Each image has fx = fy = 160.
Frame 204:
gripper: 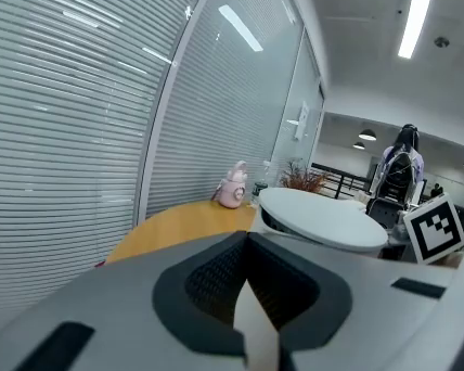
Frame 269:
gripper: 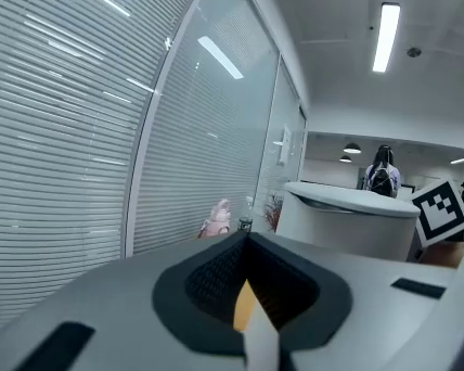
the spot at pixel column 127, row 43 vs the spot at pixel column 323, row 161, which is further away the spot at pixel column 323, row 161
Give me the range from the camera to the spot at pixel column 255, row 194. 1448mm
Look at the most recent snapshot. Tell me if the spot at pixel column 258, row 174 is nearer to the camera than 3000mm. yes
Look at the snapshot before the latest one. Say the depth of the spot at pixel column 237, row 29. 588mm
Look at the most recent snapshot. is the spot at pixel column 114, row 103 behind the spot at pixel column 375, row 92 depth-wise no
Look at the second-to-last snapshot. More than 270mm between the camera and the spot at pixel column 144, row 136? yes
